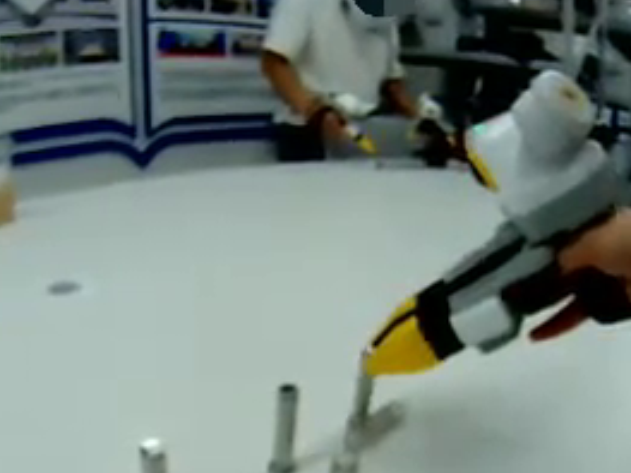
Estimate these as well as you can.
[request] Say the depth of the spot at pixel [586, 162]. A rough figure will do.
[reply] 24 cm
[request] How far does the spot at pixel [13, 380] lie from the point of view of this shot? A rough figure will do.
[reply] 34 cm
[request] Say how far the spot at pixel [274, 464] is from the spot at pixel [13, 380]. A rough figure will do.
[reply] 23 cm
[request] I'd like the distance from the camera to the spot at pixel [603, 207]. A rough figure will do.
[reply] 24 cm
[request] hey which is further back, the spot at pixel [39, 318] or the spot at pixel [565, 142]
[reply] The spot at pixel [39, 318]
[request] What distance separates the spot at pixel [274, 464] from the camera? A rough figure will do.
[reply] 27 cm
